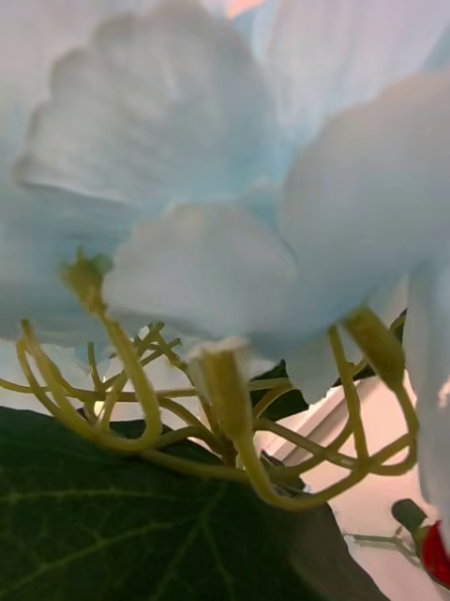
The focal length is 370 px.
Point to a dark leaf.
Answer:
(141,526)

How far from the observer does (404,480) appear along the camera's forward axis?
447mm

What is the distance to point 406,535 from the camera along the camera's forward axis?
1.312 feet

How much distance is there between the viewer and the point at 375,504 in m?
0.454

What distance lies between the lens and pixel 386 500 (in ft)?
1.467

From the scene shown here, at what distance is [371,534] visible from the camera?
0.432 m

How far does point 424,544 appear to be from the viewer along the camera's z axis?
35.8 cm

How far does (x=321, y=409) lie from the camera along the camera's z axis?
1.980 ft

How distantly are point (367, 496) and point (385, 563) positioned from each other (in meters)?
0.082

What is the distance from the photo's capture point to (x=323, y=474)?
554 millimetres

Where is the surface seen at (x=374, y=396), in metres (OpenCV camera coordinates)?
(0.245, 0.151, 0.583)

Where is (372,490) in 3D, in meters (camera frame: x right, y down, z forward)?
(0.196, 0.243, 0.471)
